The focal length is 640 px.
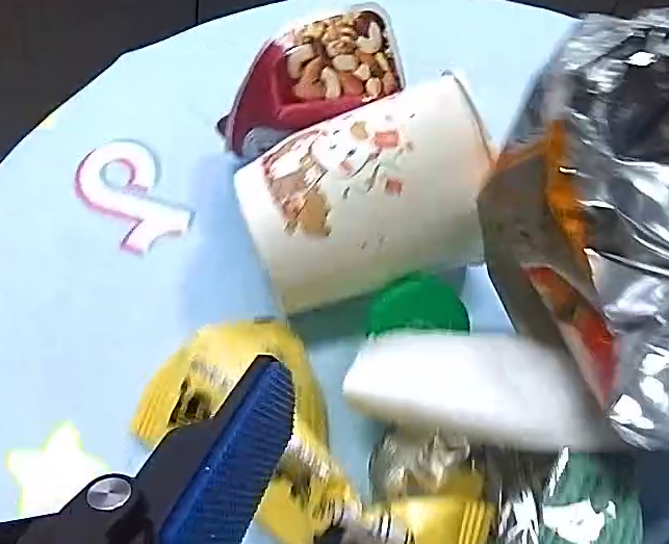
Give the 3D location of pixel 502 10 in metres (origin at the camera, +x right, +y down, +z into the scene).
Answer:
(0.096, -0.157, 0.352)

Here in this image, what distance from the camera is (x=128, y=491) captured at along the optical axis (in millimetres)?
77

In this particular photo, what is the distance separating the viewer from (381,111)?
0.642 ft

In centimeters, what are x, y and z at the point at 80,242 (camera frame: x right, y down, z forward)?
(-10.0, -0.9, 23.6)

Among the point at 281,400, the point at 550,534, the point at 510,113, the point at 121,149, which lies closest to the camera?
the point at 281,400

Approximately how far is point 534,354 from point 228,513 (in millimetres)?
118

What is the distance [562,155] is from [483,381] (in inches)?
2.86

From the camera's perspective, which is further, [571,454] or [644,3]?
[644,3]

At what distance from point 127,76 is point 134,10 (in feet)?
1.68

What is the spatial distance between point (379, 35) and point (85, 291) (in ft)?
0.49

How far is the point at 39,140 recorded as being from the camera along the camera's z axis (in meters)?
0.26

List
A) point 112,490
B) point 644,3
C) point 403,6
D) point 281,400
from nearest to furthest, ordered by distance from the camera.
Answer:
1. point 112,490
2. point 281,400
3. point 403,6
4. point 644,3

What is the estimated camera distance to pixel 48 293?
224mm

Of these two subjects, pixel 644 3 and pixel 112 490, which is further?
pixel 644 3

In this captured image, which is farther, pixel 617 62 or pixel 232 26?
pixel 232 26

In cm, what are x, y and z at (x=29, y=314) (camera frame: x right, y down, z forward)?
(-11.5, 1.8, 21.9)

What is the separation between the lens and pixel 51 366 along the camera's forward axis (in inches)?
8.31

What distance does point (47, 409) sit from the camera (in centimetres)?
20.3

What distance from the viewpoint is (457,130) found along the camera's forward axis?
19.0 centimetres

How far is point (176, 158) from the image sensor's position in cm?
26.3

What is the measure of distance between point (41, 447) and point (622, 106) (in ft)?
0.67

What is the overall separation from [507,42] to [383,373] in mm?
238

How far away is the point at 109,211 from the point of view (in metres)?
0.24
